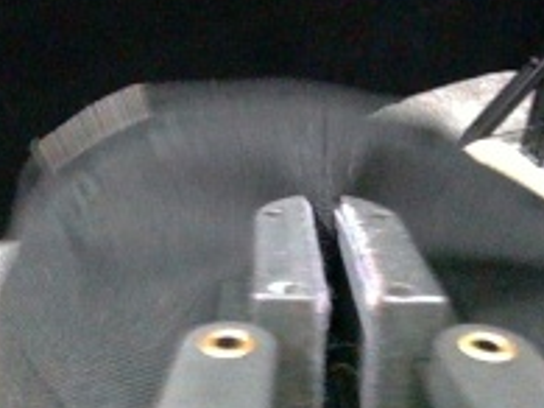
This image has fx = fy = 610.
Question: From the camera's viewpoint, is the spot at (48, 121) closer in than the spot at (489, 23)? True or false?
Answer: true

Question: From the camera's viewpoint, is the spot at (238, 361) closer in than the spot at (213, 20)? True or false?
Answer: true

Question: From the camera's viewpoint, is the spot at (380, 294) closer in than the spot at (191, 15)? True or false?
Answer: true

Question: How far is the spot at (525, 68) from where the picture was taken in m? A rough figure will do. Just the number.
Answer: 1.38

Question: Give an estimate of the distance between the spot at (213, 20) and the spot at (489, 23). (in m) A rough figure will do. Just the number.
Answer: 0.65

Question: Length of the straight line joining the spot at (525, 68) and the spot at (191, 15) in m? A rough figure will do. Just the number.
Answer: 0.78

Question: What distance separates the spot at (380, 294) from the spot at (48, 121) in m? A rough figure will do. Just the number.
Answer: 1.11

